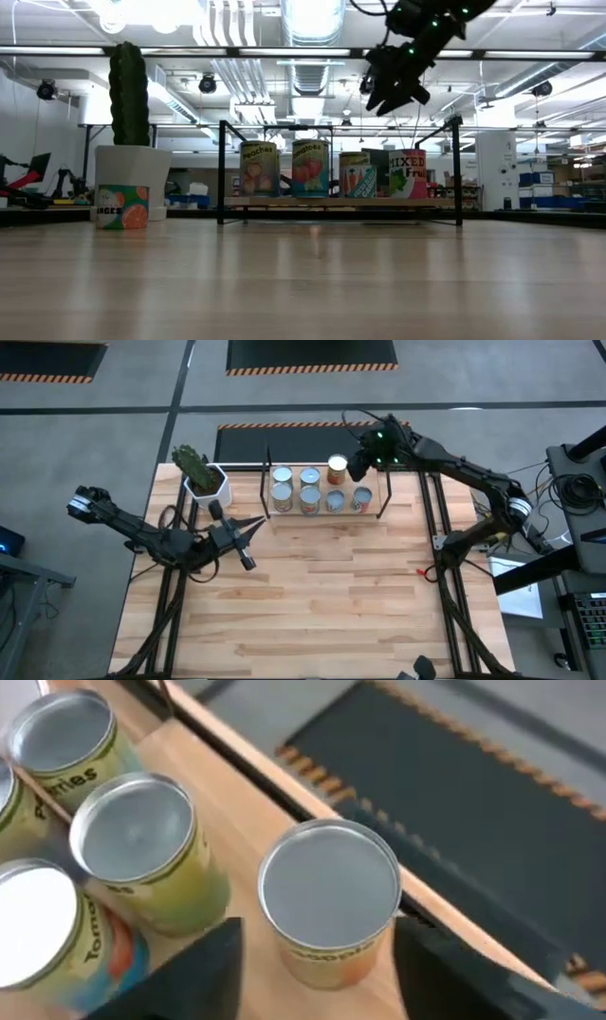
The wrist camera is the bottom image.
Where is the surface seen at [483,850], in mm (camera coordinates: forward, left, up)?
(1183, -482, -4)

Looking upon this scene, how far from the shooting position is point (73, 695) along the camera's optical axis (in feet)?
0.928

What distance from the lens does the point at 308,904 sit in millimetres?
196

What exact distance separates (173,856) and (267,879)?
5.7cm

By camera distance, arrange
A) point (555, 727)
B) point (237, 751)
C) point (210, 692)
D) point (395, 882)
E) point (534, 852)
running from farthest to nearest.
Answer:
point (210, 692), point (555, 727), point (534, 852), point (237, 751), point (395, 882)

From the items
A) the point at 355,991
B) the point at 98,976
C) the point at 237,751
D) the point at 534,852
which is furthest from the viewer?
the point at 534,852

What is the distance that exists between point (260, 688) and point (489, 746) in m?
0.785

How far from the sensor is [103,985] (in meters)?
0.250

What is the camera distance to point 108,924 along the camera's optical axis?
24.7 centimetres

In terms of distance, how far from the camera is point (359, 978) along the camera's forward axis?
10.38 inches

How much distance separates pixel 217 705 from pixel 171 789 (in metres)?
1.391

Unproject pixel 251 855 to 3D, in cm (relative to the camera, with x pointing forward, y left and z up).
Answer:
(33.2, 3.9, -0.4)

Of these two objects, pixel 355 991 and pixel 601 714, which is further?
pixel 601 714

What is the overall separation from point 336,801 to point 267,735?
14.01 inches

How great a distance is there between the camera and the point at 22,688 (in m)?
0.428

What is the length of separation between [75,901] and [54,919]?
0.013m

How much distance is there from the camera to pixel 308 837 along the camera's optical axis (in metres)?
0.203

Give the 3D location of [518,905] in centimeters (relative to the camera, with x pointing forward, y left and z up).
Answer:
(110.7, -54.0, -14.1)

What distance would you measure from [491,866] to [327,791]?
0.496m

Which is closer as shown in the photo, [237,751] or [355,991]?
[355,991]

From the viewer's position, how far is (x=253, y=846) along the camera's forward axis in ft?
1.100

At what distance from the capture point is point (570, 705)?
4.696 ft

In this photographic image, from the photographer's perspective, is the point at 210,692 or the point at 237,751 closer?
the point at 237,751
